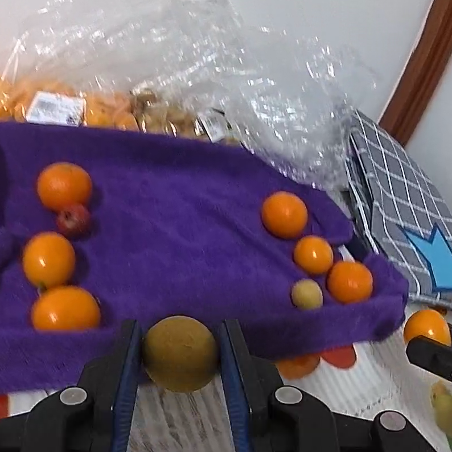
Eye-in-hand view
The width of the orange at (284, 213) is 1.7 inches.
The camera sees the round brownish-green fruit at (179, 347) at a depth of 4.4 inches.
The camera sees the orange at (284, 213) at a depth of 11.7 inches.
